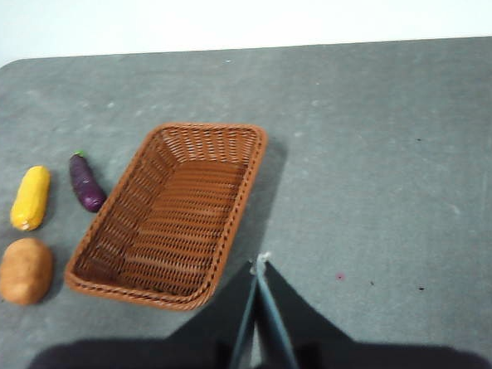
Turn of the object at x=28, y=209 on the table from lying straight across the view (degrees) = 86
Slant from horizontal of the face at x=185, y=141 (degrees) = 75
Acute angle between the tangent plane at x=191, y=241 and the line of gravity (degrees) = 89
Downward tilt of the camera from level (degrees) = 48
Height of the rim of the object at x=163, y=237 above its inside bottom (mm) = 56
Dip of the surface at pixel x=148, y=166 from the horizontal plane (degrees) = 73
